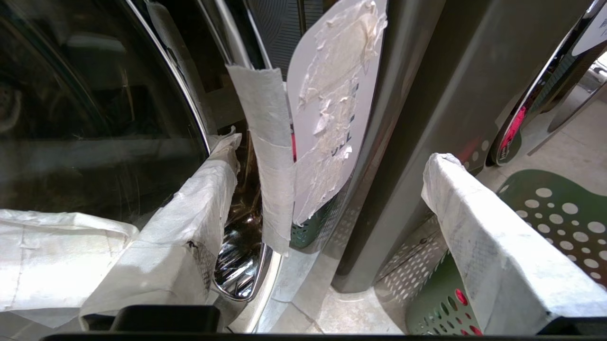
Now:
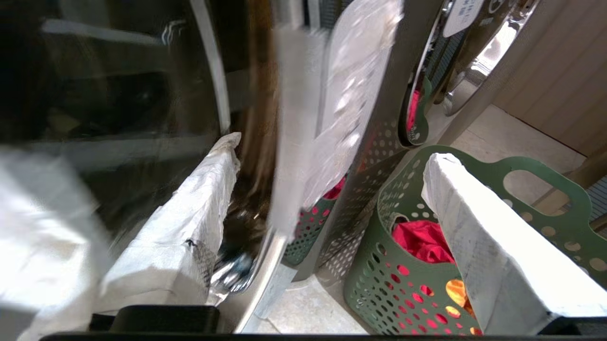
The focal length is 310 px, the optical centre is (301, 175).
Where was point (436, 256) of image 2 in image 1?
hidden
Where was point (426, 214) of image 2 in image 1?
hidden
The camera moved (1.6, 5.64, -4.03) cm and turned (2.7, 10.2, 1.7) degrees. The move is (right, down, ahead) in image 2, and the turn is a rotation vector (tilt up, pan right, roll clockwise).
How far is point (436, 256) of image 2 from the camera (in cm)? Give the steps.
In image 1: hidden, so can't triangulate
Depth by eye ≈ 55.1 cm
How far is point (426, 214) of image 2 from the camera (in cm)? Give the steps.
In image 1: hidden, so can't triangulate
Depth by eye ≈ 62.2 cm
